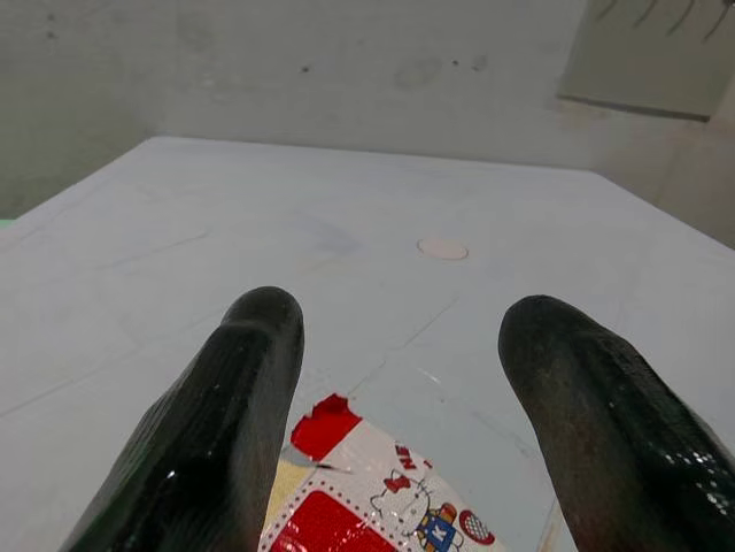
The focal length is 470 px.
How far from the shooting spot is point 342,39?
0.80m

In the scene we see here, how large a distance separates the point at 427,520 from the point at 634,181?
897 mm

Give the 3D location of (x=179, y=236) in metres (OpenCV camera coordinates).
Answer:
(-0.174, -0.037, 0.418)

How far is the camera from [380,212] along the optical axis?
0.53 m

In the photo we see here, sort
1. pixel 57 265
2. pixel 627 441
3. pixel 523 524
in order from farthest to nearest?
pixel 57 265 → pixel 523 524 → pixel 627 441

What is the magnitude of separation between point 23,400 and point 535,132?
2.784 ft

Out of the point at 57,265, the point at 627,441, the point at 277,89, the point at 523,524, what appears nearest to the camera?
the point at 627,441

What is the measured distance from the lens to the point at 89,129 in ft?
2.72

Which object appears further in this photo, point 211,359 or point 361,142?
point 361,142

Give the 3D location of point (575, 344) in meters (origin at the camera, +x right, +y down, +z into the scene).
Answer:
(0.034, 0.011, 0.079)

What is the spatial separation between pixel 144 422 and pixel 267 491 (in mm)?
24

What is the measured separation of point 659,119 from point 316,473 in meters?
0.93

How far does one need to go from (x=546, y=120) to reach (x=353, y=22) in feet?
1.26

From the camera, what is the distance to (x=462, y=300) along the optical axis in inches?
14.41

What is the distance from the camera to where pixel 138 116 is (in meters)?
0.82

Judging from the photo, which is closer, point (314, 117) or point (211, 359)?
point (211, 359)

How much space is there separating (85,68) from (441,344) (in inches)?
32.82

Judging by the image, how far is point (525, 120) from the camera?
84.8cm

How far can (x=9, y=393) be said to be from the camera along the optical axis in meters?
0.23

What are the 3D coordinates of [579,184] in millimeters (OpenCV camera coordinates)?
(356, -161, 803)

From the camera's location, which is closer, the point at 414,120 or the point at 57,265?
the point at 57,265

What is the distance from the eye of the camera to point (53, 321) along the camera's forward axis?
286 millimetres

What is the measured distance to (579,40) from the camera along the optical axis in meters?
0.81
